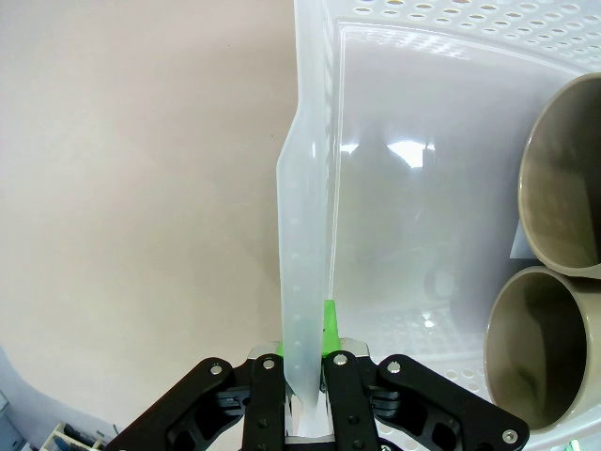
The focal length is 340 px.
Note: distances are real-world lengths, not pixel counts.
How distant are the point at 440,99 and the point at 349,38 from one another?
55mm

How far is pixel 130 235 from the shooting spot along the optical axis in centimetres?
20.7

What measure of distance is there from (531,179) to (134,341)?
302 millimetres

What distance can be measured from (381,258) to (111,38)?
0.684ft

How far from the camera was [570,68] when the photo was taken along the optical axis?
136mm

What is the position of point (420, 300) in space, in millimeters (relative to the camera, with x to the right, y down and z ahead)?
(73, 43, 195)

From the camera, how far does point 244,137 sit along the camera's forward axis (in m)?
0.174

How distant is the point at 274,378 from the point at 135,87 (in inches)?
6.74

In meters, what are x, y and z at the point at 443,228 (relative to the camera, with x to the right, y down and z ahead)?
(0.080, -0.001, 0.178)

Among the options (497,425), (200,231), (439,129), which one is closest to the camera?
(497,425)

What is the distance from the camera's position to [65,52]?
16.3 cm

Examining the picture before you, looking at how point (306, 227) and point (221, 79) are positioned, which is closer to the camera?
point (306, 227)

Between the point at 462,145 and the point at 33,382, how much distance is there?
539 millimetres

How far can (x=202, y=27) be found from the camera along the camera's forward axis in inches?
6.03

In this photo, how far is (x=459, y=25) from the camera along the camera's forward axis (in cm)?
13.1

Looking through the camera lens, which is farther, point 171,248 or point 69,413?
point 69,413

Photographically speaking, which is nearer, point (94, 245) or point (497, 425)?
point (497, 425)

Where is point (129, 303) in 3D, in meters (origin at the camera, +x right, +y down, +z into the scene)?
(-0.129, 0.055, 0.230)

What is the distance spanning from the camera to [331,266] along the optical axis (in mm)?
193

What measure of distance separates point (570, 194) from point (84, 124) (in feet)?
1.006

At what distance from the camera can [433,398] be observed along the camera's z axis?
0.082 metres

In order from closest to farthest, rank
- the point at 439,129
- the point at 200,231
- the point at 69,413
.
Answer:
the point at 439,129, the point at 200,231, the point at 69,413

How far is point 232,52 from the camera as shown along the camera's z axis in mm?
157
